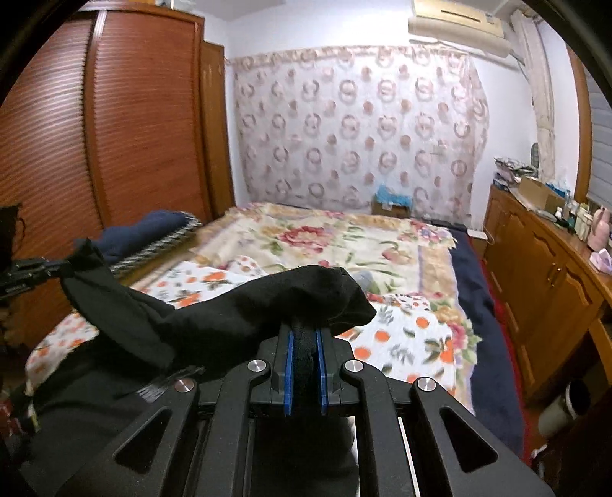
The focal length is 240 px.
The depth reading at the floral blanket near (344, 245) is 1.0 m.
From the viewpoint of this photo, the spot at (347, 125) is 1.6 m away.
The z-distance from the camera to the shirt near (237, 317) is 0.1 m.
